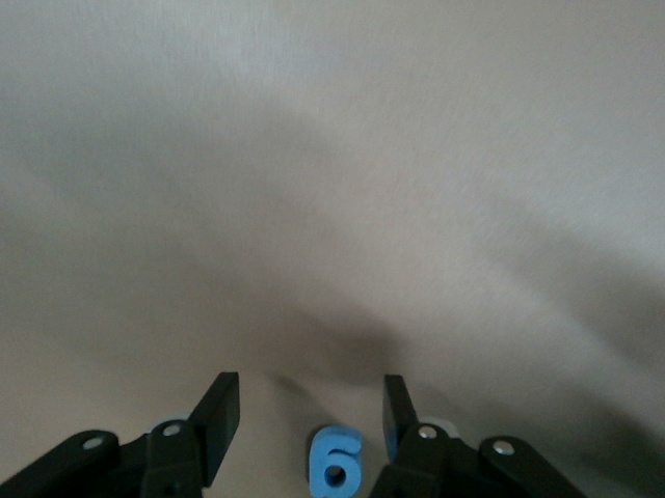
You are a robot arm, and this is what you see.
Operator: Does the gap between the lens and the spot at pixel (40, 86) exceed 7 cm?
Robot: yes
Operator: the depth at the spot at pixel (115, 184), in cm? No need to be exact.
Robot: about 17 cm
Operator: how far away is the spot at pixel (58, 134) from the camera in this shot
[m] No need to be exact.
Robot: about 0.17 m
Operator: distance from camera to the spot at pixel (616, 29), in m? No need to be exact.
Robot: about 0.15 m
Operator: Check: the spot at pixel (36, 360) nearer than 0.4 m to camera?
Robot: yes
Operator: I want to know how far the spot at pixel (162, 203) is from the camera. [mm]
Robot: about 172 mm
